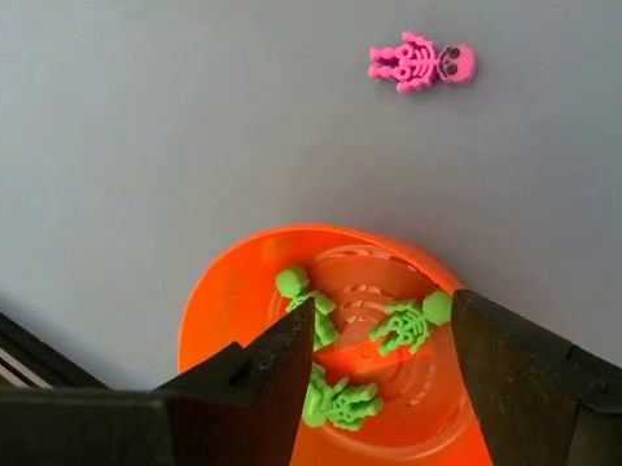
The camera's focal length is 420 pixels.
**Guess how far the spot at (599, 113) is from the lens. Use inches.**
about 4.9 in

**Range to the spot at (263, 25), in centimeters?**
about 16.9 cm

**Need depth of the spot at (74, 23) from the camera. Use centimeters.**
about 21.7 cm

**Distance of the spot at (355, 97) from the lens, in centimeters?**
about 15.8 cm

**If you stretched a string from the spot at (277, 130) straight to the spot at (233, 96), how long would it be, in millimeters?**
about 26 mm

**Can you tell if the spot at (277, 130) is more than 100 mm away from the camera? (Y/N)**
Y

